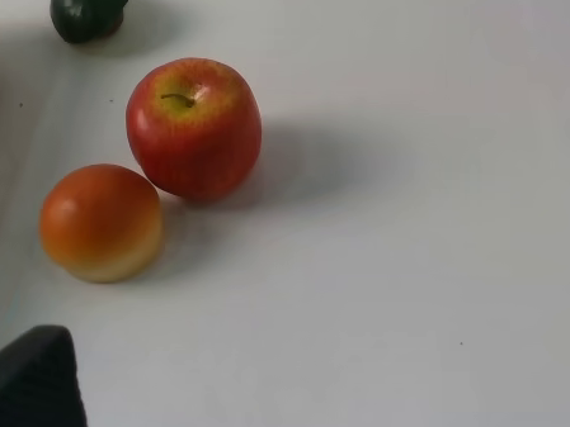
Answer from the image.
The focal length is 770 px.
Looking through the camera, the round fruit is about 41.6 cm away.
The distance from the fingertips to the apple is 33.2 cm.
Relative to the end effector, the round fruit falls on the left.
